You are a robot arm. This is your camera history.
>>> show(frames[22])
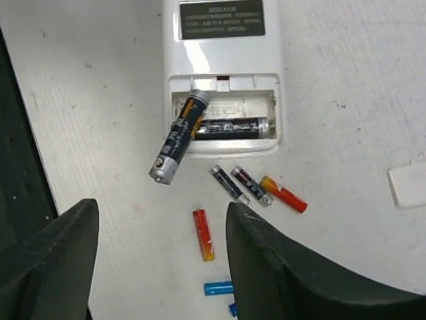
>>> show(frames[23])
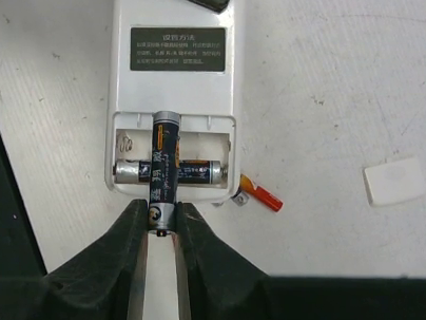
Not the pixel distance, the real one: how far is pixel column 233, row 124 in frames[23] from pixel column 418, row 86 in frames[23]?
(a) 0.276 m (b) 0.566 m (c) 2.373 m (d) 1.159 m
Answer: a
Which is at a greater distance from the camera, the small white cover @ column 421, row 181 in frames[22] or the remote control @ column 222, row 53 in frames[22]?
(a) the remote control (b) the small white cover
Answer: b
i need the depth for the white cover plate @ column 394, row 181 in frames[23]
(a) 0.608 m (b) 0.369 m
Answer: b
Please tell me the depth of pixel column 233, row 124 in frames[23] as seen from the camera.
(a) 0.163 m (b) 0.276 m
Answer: a
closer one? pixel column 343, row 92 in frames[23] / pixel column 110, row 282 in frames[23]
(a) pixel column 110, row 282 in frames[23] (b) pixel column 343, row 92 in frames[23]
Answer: a
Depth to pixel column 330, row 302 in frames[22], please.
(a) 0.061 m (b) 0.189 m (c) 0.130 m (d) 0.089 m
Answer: a
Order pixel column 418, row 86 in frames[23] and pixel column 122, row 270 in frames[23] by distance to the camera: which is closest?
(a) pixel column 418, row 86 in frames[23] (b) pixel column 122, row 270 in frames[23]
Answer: b
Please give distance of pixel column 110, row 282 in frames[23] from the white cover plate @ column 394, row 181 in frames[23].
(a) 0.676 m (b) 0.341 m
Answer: b
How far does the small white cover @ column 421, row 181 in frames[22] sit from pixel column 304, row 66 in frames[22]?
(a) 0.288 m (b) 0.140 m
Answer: b
